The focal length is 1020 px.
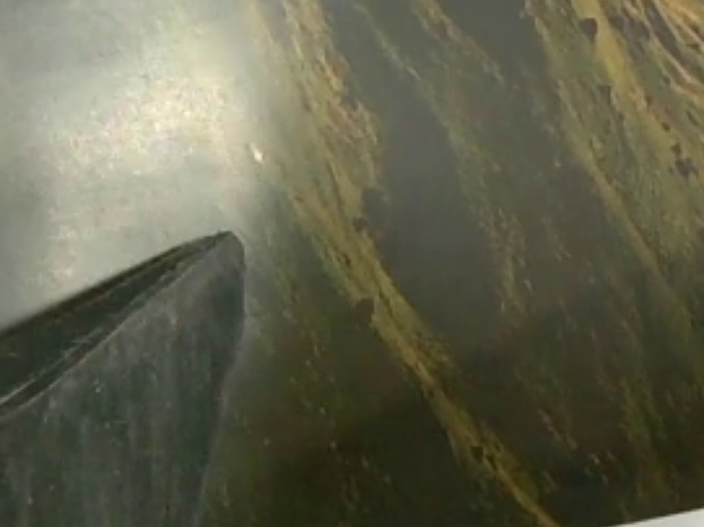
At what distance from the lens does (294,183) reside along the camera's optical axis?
160mm

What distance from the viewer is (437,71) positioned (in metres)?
0.17

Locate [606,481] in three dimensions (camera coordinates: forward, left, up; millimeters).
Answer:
(177, -44, -38)

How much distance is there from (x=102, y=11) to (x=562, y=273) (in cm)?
8.4

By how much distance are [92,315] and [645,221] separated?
9.9 cm

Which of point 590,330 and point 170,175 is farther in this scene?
point 590,330

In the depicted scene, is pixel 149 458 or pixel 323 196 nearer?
pixel 149 458

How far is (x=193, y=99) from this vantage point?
6.08 inches

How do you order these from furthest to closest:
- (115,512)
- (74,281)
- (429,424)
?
(429,424)
(74,281)
(115,512)

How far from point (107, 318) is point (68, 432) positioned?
1.8 centimetres

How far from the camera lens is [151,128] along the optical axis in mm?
152

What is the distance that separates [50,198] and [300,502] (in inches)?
2.26

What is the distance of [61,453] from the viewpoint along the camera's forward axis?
102mm

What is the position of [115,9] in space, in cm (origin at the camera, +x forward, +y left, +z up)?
(15.0, 3.4, 3.7)

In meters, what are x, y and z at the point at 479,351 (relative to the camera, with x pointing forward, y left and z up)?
(0.171, -0.021, -0.014)

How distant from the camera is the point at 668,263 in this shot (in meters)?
0.18

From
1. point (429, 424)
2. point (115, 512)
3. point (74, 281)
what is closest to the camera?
point (115, 512)

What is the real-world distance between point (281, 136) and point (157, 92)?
0.02m

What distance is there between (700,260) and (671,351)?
0.02m

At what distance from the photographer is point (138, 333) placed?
4.71 inches

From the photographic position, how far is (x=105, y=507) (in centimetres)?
11.3

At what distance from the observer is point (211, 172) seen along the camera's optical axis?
0.510ft

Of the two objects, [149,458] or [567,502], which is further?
[567,502]
